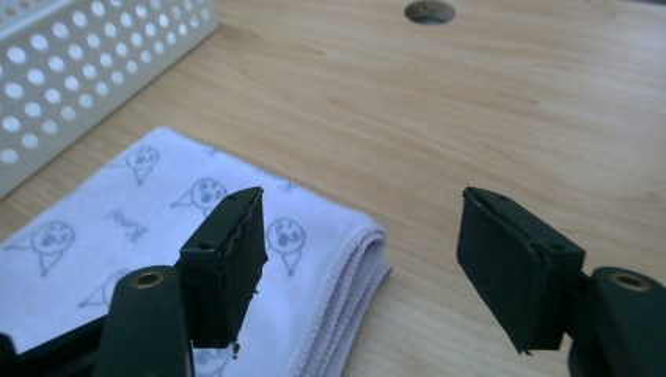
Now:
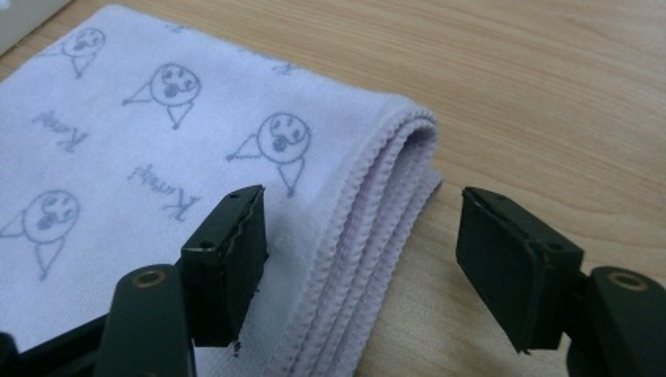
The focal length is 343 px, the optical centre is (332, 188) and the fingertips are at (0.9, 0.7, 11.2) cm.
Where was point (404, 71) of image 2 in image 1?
[371, 180]
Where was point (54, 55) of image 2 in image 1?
[121, 166]
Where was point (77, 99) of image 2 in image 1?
[138, 201]
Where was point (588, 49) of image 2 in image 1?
[497, 167]
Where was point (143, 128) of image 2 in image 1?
[187, 225]
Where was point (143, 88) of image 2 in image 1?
[186, 195]
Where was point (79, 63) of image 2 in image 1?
[140, 174]
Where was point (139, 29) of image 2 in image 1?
[184, 150]
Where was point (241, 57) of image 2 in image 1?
[257, 176]
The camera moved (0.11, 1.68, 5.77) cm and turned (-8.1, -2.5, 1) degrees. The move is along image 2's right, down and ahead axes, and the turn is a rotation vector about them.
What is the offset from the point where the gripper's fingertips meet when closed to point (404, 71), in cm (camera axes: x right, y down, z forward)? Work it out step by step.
Same point in image 1: (371, 180)
Lens distortion: small
With the camera's turn undone = (371, 180) rotated by (8.1, 2.5, -1) degrees = (386, 130)
Shift in y = 130 - 71 = 59 px
Pixels from centre = 130 - 188 = -58 px
Depth = (focal length · move down - pixels from centre · move ahead) / shift = (343 · 1.68 - (-58) · 5.77) / 59 = (576.24 - (-334.66)) / 59 = 910.9 / 59 = 15.4 cm
Right of the camera = (x - centre x) · depth / focal length = (404 - 332) · 15.4 / 343 = 3.2 cm
Down from the camera = (y - centre y) · depth / focal length = (71 - 188) · 15.4 / 343 = -5.3 cm
Offset = (right, down, depth) - fingertips = (3.2, -5.3, 15.4) - (0.9, 0.7, 11.2) = (2.3, -6.0, 4.2) cm
Would the fingertips close on that exact spot? no
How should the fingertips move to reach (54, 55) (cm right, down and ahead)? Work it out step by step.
Same point in image 1: (121, 166)
Lens distortion: small
With the camera's turn undone = (121, 166) rotated by (8.1, 2.5, -1) degrees = (137, 121)
Shift in x = 137 - 54 = 83 px
Pixels from centre = 137 - 332 = -195 px
Depth = (focal length · move right - pixels from centre · move ahead) / shift = (343 · 0.11 - (-195) · 5.77) / 83 = (37.73 - (-1125.15)) / 83 = 1162.88 / 83 = 14.0 cm
Right of the camera ≈ -11.5 cm
Down from the camera ≈ -5.5 cm
Offset = (right, down, depth) - fingertips = (-11.5, -5.5, 14.0) - (0.9, 0.7, 11.2) = (-12.4, -6.2, 2.8) cm
Would the fingertips close on that exact spot? no
